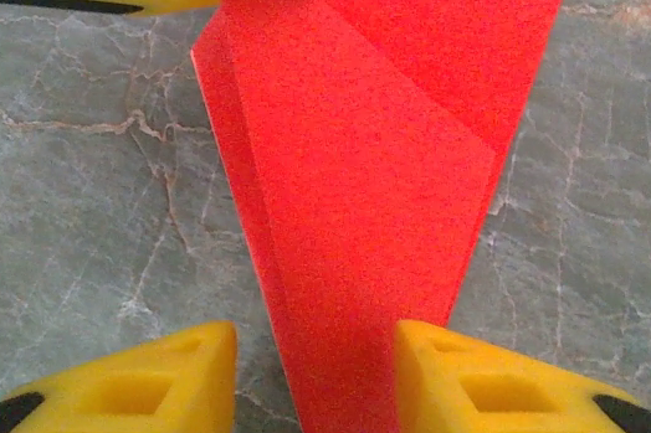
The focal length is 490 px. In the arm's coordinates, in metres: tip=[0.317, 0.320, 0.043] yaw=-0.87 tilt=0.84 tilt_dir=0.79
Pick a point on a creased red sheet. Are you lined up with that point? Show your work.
Creased red sheet: at (365, 97)
Going straight down, the gripper lands at: (319, 345)
Gap right in the image ≈ 0.011 m
Gap up in the image ≈ 0.051 m
Image right, in the arm's axes = (cos(yaw), sin(yaw)) = (cos(-0.87), sin(-0.87)) = (0.645, -0.764)
Image up, in the arm's axes = (-sin(yaw), cos(yaw)) = (0.764, 0.645)
Move = gap right * image right + gap up * image up = 0.011 * (0.645, -0.764) + 0.051 * (0.764, 0.645) = (0.046, 0.024) m
Goal = tip + move = (0.317, 0.320) + (0.046, 0.024) = (0.363, 0.344) m
Length of the move = sqrt(0.046^2 + 0.024^2) = 0.052 m
Lined up (within 0.02 m)? 0.052 >= 0.02, so no
